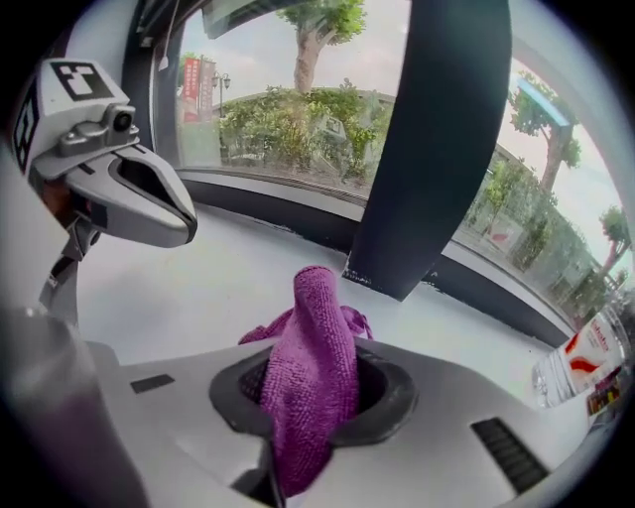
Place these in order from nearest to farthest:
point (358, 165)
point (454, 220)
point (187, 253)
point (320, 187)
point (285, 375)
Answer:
point (285, 375) < point (454, 220) < point (187, 253) < point (358, 165) < point (320, 187)

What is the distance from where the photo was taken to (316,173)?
0.243 metres

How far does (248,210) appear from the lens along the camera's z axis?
234mm

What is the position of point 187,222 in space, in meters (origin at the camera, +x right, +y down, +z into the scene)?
(-0.094, -0.026, 0.087)

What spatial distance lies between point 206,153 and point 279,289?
1.477ft

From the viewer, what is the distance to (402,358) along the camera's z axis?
5.8 centimetres

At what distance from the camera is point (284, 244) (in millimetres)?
202

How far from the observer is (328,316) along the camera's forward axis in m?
0.082

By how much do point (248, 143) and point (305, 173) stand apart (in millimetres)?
154

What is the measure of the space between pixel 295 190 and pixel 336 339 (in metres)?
0.231

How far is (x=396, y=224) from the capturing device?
11.3 centimetres

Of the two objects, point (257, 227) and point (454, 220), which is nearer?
point (454, 220)

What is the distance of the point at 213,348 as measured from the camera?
0.096 meters

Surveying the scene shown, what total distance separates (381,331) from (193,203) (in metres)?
0.421

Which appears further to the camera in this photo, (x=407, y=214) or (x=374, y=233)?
(x=374, y=233)

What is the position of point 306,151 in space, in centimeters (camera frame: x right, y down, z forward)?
(-1.9, -18.8, 22.9)

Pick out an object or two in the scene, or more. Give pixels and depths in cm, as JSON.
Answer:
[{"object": "dark mullion", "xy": [426, 149], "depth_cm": 7.4}, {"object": "white sill", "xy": [197, 278], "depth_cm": 14.2}, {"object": "purple cloth", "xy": [312, 367], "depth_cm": 6.2}]

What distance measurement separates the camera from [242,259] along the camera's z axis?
0.172 m
